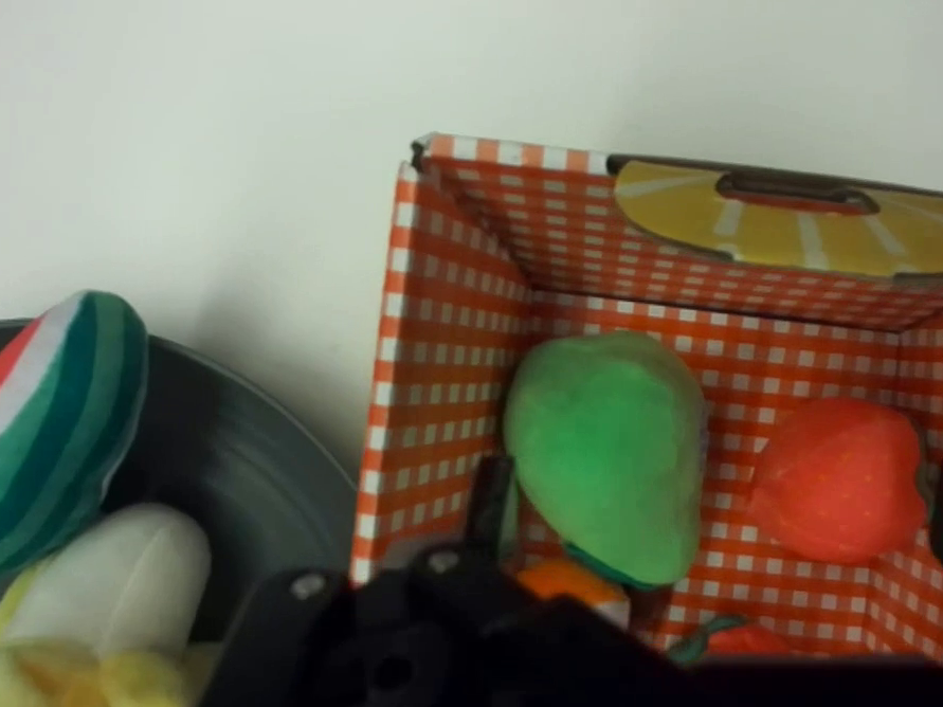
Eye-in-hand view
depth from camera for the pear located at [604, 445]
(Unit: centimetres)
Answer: 21.7 cm.
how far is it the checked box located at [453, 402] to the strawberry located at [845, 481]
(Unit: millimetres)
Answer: 113 mm.
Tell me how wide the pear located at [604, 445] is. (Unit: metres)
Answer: 0.060 m.
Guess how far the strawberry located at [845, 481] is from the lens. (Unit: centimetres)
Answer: 22.1 cm.
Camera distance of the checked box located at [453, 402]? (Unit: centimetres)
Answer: 21.8 cm.
